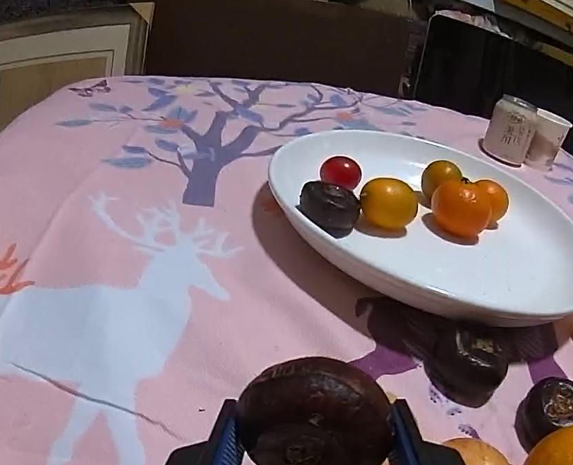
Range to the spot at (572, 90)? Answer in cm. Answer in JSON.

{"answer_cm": 128.7}

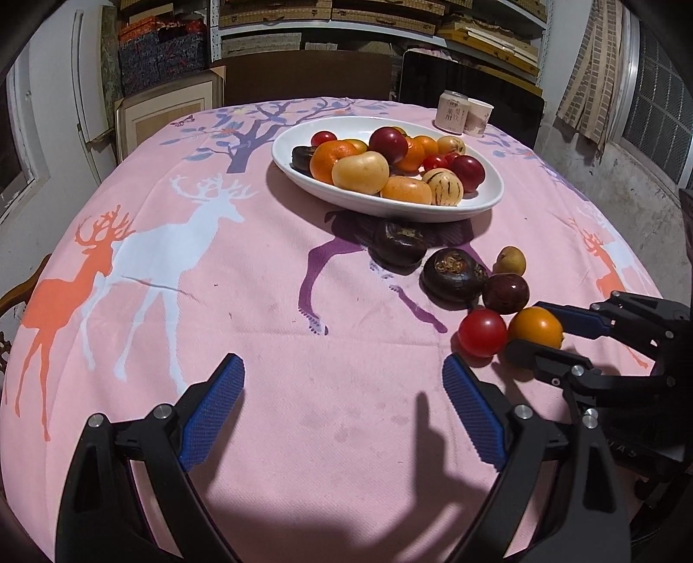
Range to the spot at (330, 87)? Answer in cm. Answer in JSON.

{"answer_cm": 104.5}

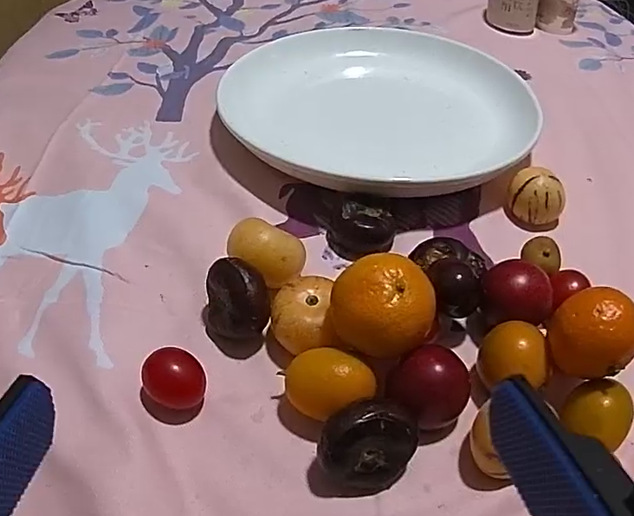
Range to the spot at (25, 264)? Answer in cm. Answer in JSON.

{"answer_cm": 30.4}

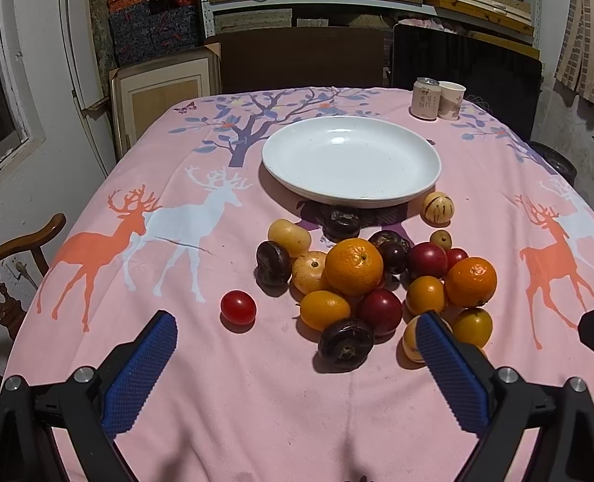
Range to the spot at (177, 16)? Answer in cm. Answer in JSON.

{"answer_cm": 110.9}

